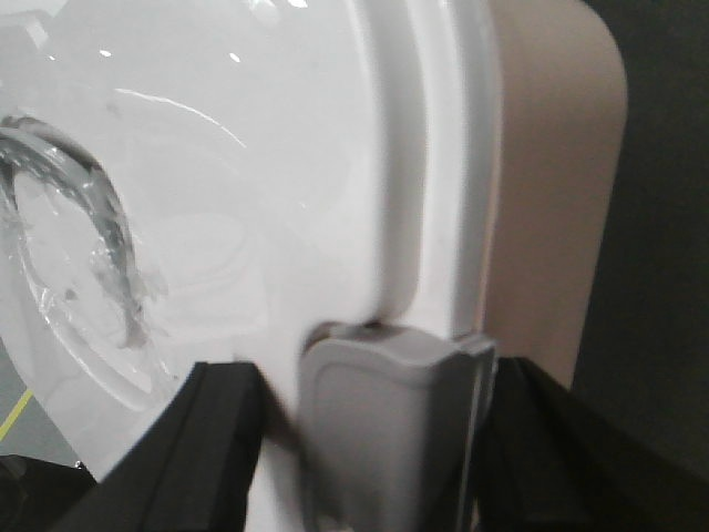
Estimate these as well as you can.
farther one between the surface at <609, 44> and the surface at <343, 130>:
surface at <609, 44>
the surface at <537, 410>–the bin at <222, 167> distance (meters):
0.069
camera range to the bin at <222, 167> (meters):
0.102
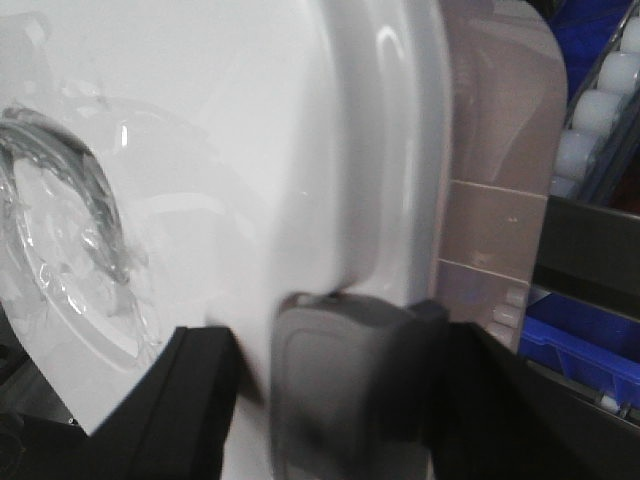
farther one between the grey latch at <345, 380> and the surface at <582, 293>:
surface at <582, 293>
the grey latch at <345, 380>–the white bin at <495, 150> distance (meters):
0.059
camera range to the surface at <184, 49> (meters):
0.094
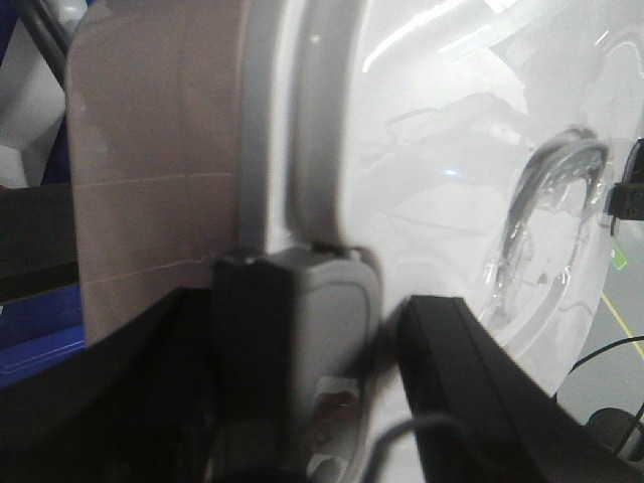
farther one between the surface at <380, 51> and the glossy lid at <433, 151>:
glossy lid at <433, 151>
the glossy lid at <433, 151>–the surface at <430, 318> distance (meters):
0.038
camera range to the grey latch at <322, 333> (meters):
0.091
